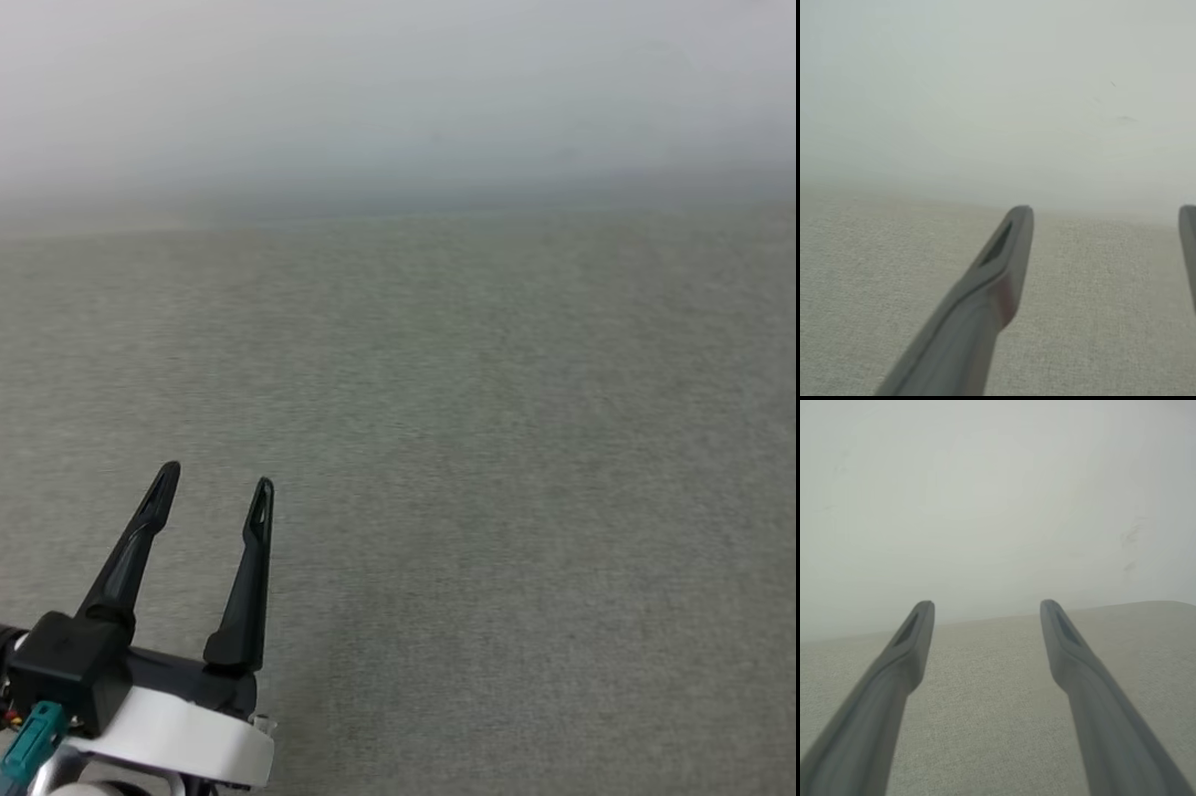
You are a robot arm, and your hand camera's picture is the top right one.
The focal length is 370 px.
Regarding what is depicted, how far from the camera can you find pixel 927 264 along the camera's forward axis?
38.2 centimetres

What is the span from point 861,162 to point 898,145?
82mm

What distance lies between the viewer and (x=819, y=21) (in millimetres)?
600

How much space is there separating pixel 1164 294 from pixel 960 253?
0.206m

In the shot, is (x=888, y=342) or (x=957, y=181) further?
(x=957, y=181)

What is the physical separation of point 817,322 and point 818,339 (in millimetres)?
18

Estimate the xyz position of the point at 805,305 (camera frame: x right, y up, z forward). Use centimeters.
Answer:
(-15.0, -8.7, 34.4)

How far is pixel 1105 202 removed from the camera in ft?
2.084

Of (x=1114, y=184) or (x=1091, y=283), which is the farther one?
(x=1114, y=184)

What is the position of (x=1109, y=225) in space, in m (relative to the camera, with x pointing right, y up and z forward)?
(0.134, -0.033, 0.437)

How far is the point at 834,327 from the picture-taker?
1.057ft

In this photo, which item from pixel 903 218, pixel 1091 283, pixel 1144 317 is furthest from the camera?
pixel 903 218

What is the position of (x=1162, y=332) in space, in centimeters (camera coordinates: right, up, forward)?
(13.5, -11.4, 28.7)

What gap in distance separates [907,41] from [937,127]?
13.2 cm

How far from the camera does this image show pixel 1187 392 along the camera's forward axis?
0.242 meters

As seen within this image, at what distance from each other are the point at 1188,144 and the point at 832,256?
1.616 ft

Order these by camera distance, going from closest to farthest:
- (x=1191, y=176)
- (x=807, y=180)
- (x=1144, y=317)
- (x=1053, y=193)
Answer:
1. (x=1144, y=317)
2. (x=1191, y=176)
3. (x=1053, y=193)
4. (x=807, y=180)

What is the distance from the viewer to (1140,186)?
60.2 cm

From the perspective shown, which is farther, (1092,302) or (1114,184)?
(1114,184)

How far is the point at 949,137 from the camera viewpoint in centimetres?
64.5

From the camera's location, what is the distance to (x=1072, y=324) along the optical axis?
0.303 metres

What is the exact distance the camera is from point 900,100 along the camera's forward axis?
634mm

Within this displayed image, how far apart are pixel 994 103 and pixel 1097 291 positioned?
14.27 inches
